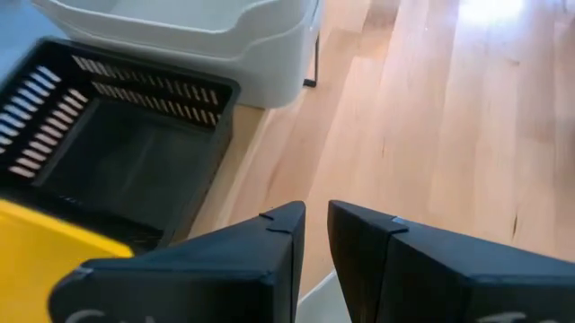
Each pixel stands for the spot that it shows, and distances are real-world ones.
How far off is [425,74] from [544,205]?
0.764 feet

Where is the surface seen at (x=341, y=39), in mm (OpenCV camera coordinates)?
(87, -208, 481)

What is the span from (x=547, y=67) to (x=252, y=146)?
45.8 centimetres

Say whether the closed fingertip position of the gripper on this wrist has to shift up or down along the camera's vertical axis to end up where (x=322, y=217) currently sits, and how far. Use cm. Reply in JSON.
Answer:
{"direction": "down", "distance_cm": 4.5}

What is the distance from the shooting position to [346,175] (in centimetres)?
37.2

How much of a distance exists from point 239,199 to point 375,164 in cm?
18.1

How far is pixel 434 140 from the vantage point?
39.0 centimetres

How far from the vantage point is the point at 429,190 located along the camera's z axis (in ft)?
1.175

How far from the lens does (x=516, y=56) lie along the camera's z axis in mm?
447

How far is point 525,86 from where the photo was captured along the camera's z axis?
16.58 inches

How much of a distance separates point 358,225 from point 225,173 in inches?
12.50

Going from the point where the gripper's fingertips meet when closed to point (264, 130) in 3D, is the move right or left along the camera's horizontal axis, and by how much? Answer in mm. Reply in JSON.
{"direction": "left", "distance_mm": 45}

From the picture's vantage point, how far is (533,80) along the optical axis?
0.425m

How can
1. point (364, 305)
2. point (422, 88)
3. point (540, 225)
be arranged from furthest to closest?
1. point (422, 88)
2. point (540, 225)
3. point (364, 305)

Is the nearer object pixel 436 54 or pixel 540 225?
pixel 540 225

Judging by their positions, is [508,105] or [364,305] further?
[508,105]

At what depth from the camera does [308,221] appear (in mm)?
348

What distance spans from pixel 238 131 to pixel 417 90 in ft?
0.883

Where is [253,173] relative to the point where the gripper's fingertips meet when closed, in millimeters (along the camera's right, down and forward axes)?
(-57, -7, 269)

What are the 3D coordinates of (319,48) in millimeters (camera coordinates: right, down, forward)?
(48, -189, 473)

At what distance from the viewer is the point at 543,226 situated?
0.334 metres

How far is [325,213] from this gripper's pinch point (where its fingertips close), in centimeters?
24.8

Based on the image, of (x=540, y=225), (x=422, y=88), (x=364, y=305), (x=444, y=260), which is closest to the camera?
(x=444, y=260)

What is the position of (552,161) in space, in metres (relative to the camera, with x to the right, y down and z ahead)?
(0.338, -0.003, 0.368)

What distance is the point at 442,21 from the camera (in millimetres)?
489

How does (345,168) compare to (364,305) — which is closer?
(364,305)

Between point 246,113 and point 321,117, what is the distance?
0.108 m
